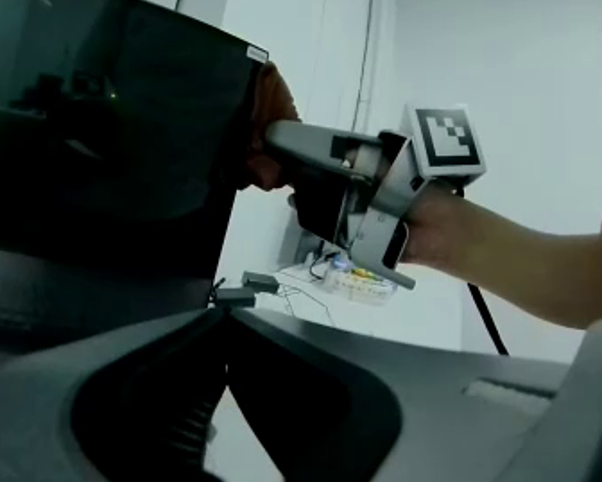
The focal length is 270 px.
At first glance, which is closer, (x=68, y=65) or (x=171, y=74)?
(x=68, y=65)

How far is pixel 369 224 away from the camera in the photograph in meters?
0.230

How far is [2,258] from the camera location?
0.128m

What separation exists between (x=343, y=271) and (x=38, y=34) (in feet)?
2.892

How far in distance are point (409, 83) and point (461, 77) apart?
1.080ft

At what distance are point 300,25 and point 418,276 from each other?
1.201 metres

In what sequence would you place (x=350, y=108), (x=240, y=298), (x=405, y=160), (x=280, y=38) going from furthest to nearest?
(x=350, y=108)
(x=280, y=38)
(x=240, y=298)
(x=405, y=160)

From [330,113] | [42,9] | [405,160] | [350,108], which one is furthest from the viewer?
[350,108]

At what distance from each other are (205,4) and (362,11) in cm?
118.5

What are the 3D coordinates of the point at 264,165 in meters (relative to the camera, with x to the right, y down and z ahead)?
(-0.032, -0.069, 0.241)

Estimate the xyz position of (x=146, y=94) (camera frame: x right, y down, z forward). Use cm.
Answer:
(-11.2, -10.8, 15.7)

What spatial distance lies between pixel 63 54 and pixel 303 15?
0.976m

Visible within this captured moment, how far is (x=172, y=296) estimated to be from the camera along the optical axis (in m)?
0.257

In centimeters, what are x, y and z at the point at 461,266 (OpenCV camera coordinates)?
(14.4, 2.6, 24.4)

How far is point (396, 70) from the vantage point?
1593 mm

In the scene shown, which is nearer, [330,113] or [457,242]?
[457,242]

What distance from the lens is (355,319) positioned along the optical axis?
787mm

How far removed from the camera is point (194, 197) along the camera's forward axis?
8.95 inches

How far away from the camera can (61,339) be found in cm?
18.8

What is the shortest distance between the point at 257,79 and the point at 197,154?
92mm

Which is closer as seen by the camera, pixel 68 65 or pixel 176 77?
pixel 68 65

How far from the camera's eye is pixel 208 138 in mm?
212

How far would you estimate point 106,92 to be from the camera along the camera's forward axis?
0.447 ft
